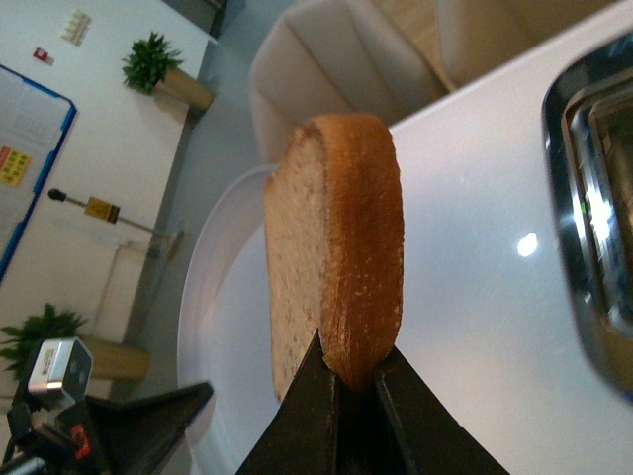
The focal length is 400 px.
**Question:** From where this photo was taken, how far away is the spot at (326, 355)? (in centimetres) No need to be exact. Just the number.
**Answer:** 8

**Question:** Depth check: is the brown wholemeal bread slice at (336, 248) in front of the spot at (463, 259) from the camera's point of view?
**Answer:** Yes.

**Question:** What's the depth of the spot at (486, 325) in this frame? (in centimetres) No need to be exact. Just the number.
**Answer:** 44

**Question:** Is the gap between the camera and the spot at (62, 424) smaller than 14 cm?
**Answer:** No.

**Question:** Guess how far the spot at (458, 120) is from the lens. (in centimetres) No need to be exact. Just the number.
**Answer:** 57

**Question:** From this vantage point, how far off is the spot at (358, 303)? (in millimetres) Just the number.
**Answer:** 78

